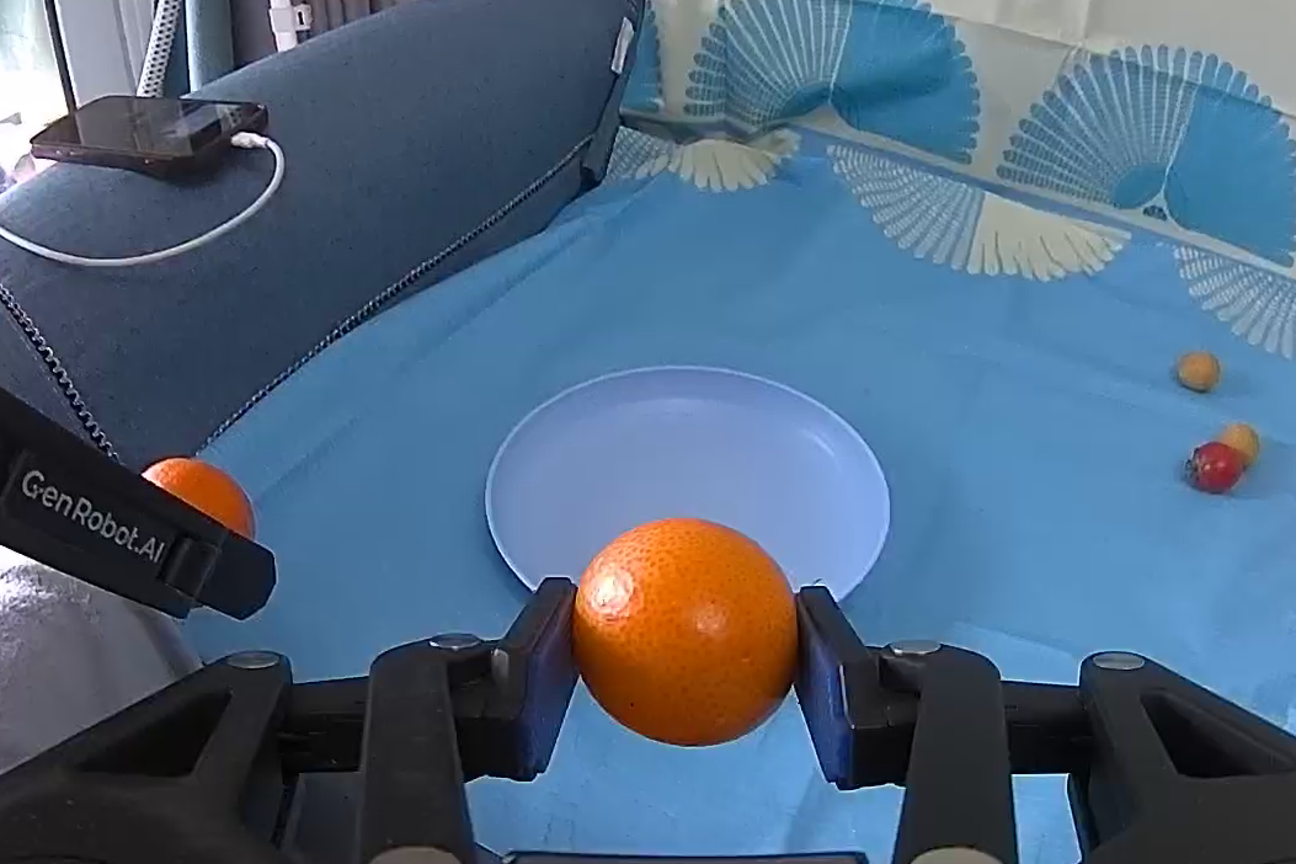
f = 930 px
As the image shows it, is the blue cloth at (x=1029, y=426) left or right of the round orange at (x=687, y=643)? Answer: right
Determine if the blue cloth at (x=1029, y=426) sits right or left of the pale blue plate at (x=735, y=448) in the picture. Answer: right
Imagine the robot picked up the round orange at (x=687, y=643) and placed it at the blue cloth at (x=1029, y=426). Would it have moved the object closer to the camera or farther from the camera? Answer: farther
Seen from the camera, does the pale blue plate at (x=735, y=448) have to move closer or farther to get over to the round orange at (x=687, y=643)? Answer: closer
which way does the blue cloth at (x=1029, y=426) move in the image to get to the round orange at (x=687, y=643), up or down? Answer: down
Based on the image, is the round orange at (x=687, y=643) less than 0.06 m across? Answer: Yes
